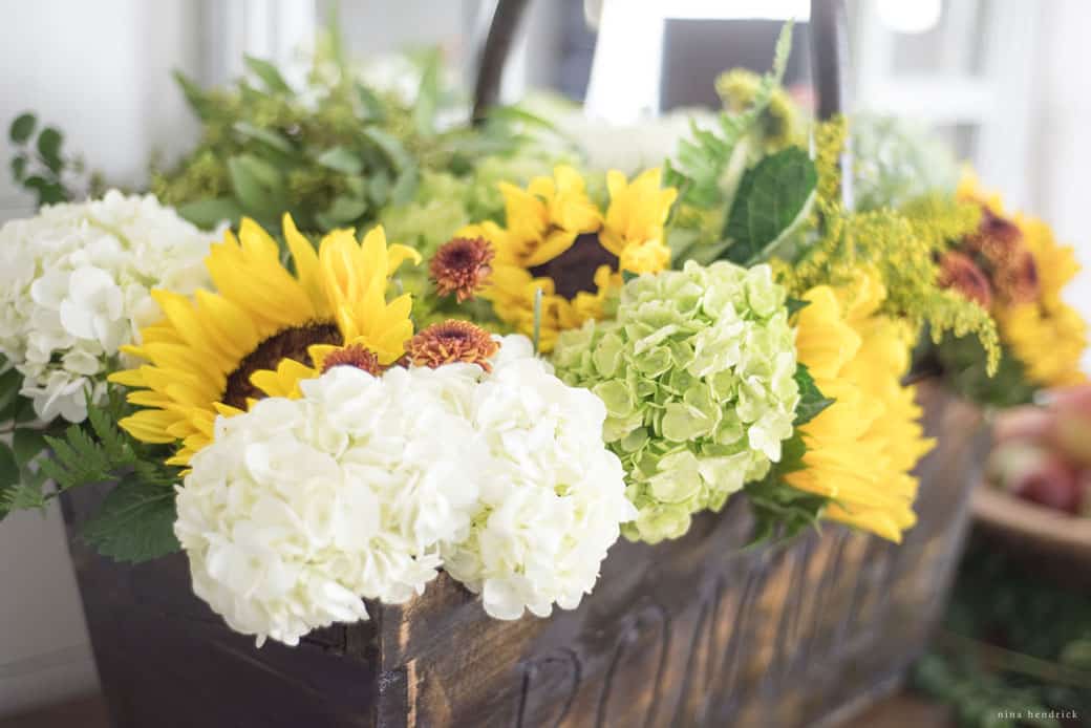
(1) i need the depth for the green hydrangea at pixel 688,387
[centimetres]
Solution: 74.5 cm
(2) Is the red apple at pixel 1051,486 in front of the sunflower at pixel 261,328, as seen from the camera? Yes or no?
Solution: no
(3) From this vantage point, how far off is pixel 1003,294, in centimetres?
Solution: 104.5 cm
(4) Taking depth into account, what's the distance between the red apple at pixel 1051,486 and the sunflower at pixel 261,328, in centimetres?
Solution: 79.5 cm
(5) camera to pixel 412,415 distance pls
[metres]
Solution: 0.648 m
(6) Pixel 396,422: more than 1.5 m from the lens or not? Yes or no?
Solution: no
